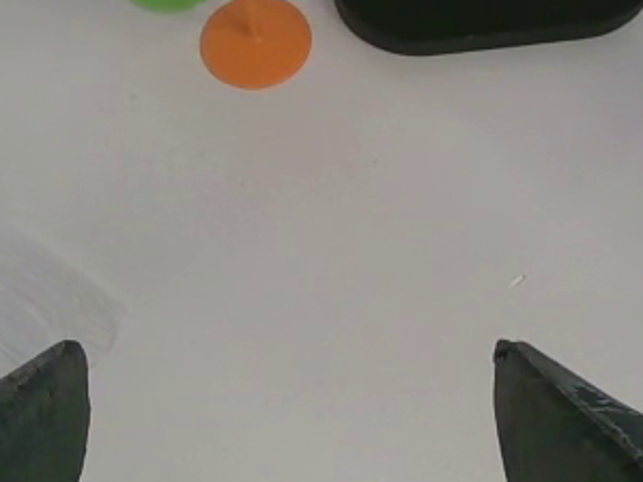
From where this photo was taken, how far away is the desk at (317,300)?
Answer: about 0.492 m
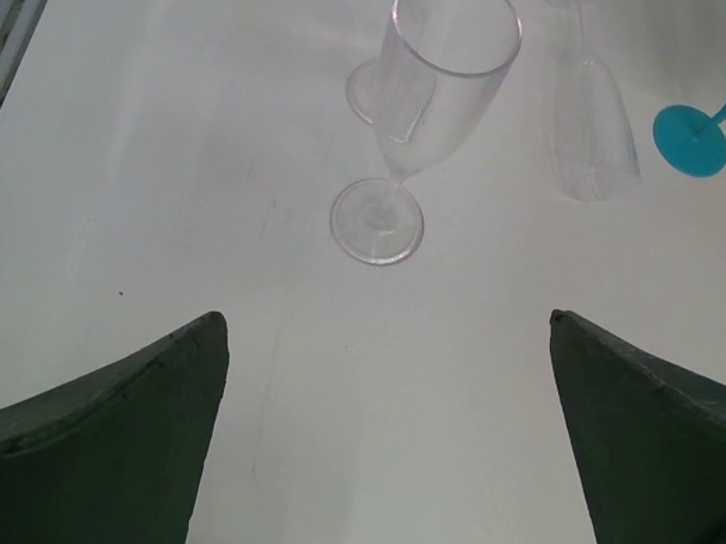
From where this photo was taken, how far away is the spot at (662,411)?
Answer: about 0.086 m
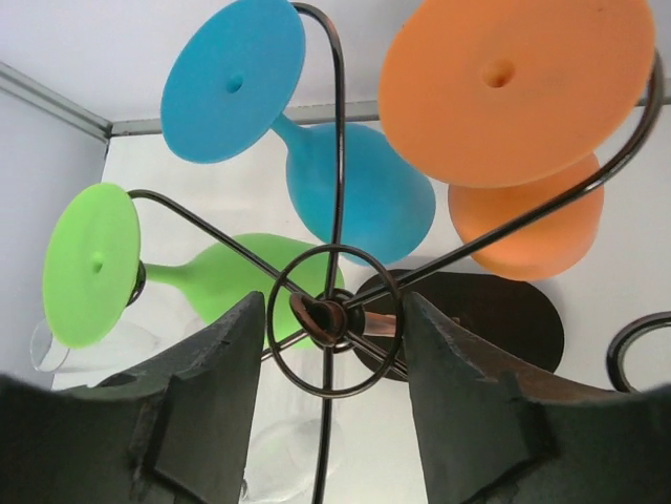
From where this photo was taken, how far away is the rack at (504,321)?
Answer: about 0.411 m
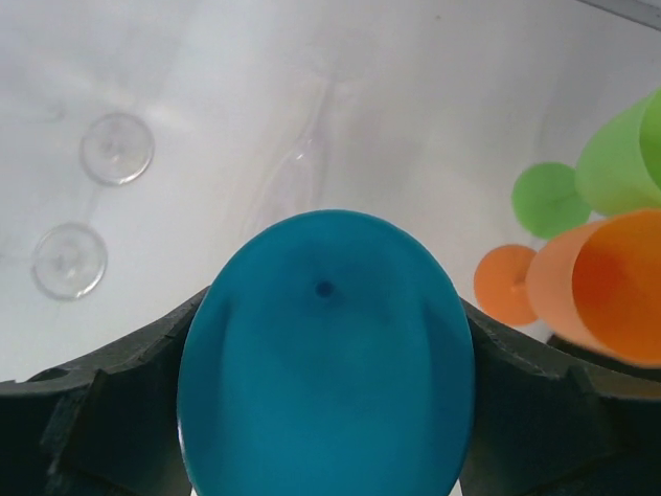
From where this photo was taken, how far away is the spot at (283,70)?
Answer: about 0.402 m
